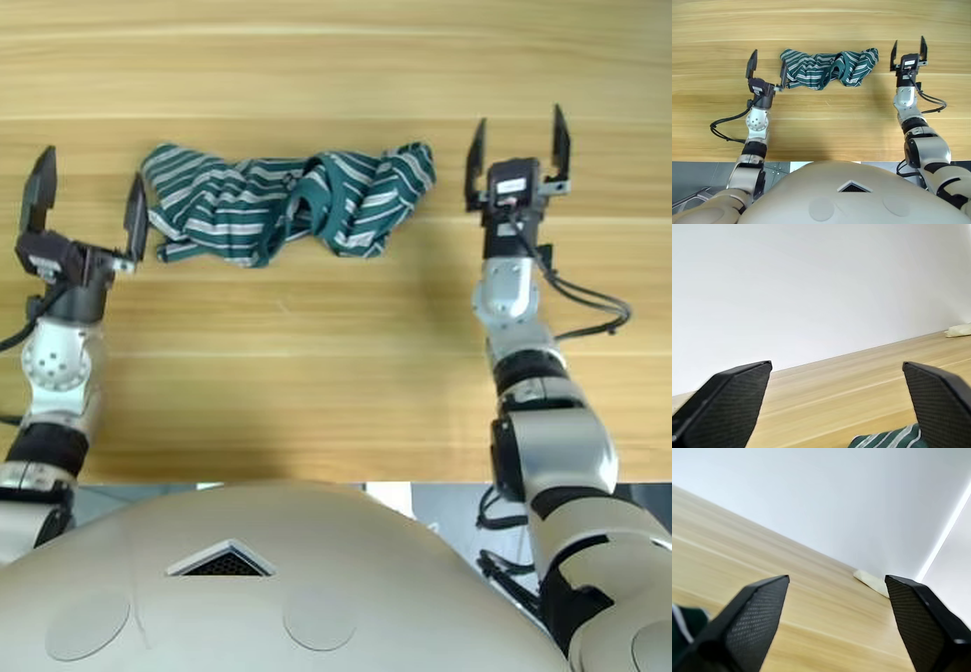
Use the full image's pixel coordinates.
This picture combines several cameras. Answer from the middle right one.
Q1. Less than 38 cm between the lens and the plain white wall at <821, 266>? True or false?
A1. false

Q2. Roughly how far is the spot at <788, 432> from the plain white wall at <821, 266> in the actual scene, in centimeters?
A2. 53 cm

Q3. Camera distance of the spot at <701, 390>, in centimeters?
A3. 6 cm

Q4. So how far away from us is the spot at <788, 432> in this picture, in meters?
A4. 0.25 m

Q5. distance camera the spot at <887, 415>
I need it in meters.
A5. 0.24 m

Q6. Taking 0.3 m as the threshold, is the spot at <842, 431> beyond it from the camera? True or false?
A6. false

